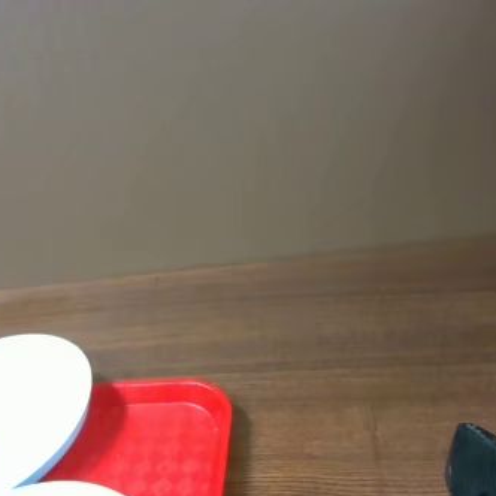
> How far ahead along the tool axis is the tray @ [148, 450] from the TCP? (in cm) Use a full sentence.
Projected onto the approach axis, the distance from the fingertips to the tray @ [148, 450] comes to 19.4 centimeters.
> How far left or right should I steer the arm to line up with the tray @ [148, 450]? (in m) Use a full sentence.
Lining my fingers up with the tray @ [148, 450] takes a sideways move of 0.050 meters left.
